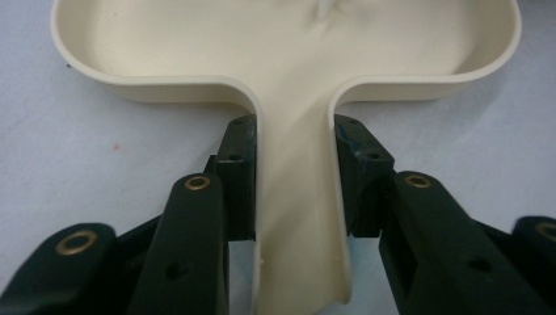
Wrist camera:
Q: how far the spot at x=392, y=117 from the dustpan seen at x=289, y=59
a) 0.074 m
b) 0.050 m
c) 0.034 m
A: b)
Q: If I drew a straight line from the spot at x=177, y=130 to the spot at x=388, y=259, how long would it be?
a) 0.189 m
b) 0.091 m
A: b)
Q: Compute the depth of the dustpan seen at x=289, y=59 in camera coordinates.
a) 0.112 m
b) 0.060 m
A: a)
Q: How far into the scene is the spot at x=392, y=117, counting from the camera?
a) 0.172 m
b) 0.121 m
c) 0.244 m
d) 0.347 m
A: b)
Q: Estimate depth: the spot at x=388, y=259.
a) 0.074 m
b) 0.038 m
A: a)
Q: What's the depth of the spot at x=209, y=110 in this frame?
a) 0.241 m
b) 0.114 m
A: b)
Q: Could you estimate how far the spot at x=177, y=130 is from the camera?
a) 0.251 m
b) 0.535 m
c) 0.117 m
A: c)
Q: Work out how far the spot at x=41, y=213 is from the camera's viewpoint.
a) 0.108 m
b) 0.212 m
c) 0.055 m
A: a)
